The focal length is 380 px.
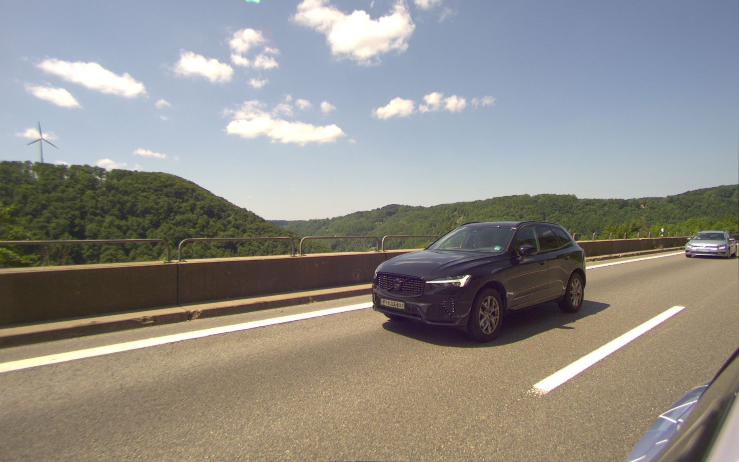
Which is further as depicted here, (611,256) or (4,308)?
(611,256)

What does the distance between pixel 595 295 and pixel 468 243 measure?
11.4 feet

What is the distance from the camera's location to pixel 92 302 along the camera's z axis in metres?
5.82

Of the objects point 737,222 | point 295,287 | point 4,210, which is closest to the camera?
point 295,287

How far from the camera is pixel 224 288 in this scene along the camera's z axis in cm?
715

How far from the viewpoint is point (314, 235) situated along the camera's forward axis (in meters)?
8.70

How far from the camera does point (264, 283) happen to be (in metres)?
7.67

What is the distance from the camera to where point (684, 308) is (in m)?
7.08

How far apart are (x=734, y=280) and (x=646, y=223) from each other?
35.2 meters

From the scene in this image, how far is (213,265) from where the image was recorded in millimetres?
6992

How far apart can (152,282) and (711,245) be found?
1005 inches

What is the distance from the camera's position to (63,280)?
560 centimetres

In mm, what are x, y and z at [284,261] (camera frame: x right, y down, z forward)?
(-1673, 701, 7945)

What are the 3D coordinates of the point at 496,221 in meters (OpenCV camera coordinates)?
(2.32, -0.09, 6.72)

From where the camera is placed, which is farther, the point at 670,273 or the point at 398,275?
the point at 670,273

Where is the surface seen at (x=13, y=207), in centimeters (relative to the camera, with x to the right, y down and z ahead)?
(-1043, -55, 1134)

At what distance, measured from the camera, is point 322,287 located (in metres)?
8.47

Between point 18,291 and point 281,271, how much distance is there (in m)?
4.04

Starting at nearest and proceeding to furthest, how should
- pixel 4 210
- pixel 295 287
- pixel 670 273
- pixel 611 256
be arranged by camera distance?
pixel 295 287, pixel 4 210, pixel 670 273, pixel 611 256

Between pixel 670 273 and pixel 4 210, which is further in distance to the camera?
pixel 670 273

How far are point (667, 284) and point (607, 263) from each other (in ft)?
18.6

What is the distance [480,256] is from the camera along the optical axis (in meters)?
5.39

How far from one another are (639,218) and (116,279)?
143ft
